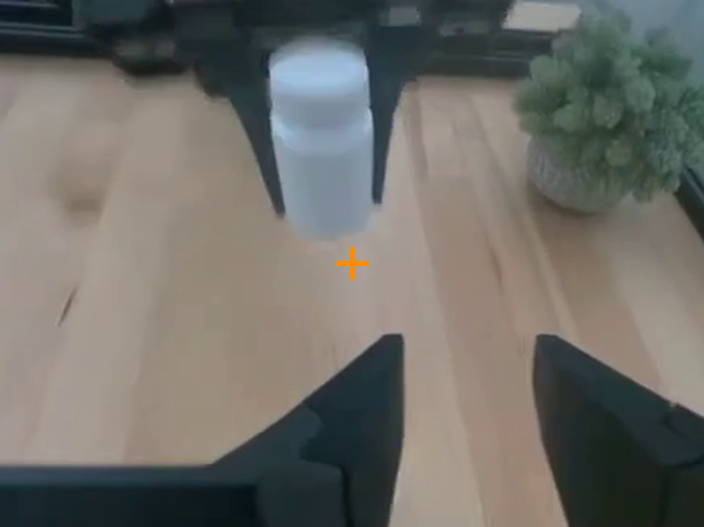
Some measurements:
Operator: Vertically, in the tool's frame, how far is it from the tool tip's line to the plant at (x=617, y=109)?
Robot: Up: 4.0 cm
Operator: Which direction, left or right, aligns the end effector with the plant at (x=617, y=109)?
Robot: Right
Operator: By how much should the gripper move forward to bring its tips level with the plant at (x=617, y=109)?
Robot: 27.8 cm
